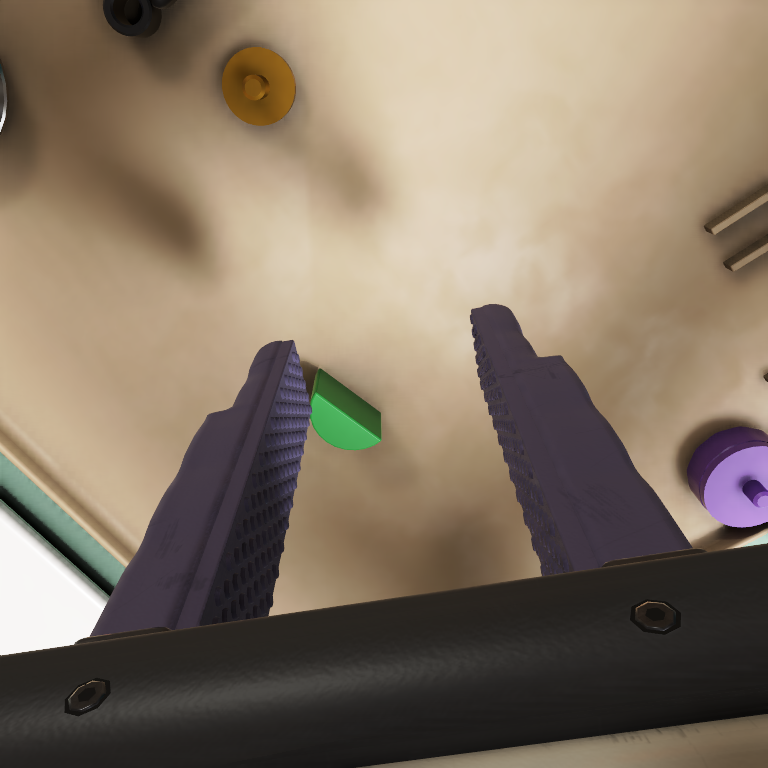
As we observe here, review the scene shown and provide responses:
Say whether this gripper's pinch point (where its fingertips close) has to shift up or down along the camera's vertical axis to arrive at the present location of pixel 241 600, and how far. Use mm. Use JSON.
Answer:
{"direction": "down", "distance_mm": 43}

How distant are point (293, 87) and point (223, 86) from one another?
25 millimetres

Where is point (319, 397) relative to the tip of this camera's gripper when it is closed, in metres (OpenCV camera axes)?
(-0.027, 0.012, 0.066)

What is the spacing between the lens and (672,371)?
301 mm

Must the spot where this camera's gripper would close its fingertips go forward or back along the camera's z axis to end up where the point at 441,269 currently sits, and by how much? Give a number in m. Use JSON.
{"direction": "forward", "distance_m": 0.073}

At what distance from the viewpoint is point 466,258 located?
28.0 centimetres

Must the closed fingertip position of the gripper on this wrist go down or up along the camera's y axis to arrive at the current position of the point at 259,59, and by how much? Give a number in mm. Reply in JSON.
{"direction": "up", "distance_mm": 106}

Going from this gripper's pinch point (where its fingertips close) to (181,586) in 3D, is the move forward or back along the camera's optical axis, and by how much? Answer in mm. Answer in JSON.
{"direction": "back", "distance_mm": 104}

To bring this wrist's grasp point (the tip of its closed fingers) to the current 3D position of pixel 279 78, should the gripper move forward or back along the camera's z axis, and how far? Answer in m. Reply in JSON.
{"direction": "forward", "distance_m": 0.039}

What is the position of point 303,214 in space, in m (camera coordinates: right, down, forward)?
(-0.031, -0.066, 0.272)

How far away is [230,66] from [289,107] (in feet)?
0.079

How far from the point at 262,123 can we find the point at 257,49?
24 millimetres

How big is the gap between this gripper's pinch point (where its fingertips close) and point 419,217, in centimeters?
8.8

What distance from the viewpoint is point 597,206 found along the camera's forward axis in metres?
0.272

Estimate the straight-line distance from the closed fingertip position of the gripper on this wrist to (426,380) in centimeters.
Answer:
9.4

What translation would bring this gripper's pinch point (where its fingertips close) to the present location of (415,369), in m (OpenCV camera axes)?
(0.012, 0.001, 0.090)

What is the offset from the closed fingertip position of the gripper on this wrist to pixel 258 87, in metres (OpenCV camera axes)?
(-0.044, -0.093, 0.029)

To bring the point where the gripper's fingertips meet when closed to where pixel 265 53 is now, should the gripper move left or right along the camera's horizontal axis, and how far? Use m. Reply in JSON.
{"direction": "left", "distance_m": 0.043}

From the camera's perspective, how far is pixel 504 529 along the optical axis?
332mm

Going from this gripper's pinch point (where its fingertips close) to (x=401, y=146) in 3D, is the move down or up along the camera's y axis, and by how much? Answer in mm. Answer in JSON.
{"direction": "up", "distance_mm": 82}
